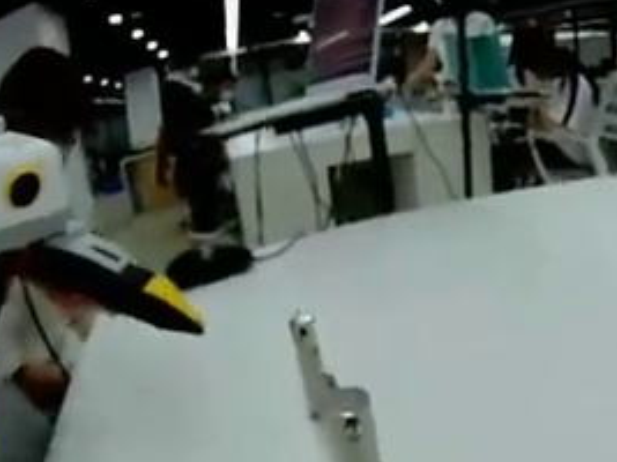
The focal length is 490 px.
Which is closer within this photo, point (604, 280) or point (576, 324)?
point (576, 324)

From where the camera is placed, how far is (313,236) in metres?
0.644

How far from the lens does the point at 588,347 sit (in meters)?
0.281

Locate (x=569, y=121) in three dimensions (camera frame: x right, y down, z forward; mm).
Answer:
(1149, -554, 1989)

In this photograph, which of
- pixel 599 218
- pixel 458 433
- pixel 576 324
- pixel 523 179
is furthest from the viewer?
pixel 523 179

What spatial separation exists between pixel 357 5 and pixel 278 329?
59.5cm

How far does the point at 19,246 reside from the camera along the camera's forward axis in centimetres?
28.3

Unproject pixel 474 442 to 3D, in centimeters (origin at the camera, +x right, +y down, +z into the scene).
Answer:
(8.4, 10.9, 22.5)

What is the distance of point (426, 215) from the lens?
2.127 ft

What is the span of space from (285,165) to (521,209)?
156.0cm

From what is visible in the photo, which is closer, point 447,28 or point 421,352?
point 421,352

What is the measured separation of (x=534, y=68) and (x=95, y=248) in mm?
2168

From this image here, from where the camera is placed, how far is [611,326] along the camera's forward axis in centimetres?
30.0

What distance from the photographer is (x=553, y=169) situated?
7.165 ft

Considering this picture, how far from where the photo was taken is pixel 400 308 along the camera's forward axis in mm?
394

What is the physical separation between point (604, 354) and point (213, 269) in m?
0.425

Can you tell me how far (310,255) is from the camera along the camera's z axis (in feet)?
1.885

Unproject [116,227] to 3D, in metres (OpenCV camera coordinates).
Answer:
(-2.034, -0.117, 4.913)

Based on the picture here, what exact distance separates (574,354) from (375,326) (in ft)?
0.507

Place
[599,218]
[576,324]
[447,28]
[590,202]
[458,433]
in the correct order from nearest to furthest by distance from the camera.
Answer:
[458,433], [576,324], [599,218], [590,202], [447,28]

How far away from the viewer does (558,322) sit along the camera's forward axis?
0.322 m

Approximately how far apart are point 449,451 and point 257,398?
137 mm

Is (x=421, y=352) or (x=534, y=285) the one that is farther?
(x=534, y=285)
